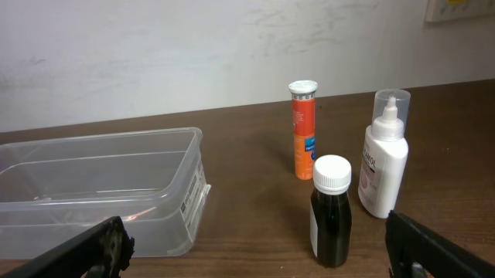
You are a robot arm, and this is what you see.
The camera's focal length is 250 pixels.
1. As seen from the camera, a string stretched from the white cap located at (332,172) to the gripper would run in which direction, left or right? Format: JSON
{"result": "left"}
2. Reading this photo right to left, which comes first, the white bottle located at (385,150) or the orange tube located at (302,88)? Format: JSON
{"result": "the white bottle"}
3. With 12 o'clock as straight ahead, which is closer to the direction of the white bottle located at (385,150) for a viewer at the camera looking where it looks: 3 o'clock or 9 o'clock? Format: JSON
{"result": "3 o'clock"}
4. To centre the white cap located at (332,172), which direction would be counterproductive to pan, left or right? Format: JSON
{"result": "left"}
5. Reading the camera's view from left to right, is the gripper reached before the dark bottle located at (330,216)? Format: JSON
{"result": "yes"}
6. Were the orange tube located at (302,88) moved across to the gripper's other side, would it appear right of the gripper in the image? Format: JSON
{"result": "no"}
